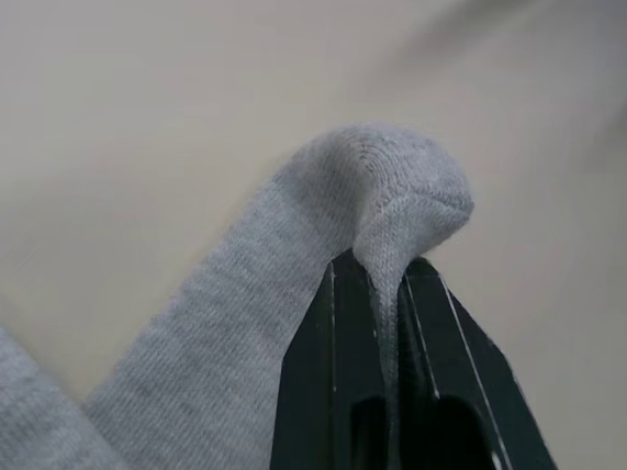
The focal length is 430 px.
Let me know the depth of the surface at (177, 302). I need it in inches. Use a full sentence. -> The range from the camera to the surface at (177, 302) is 3.5 inches.
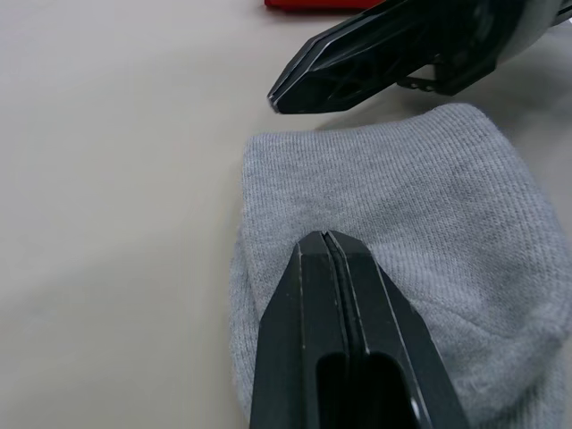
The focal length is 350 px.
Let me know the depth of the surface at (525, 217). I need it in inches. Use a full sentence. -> The range from the camera to the surface at (525, 217) is 3.4 inches.
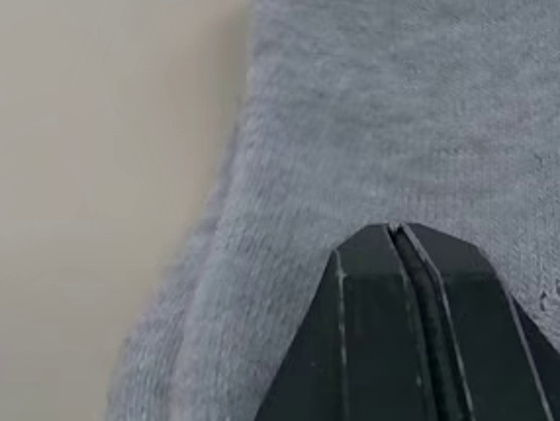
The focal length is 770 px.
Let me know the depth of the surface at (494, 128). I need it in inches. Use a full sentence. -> The range from the camera to the surface at (494, 128) is 4.3 inches.
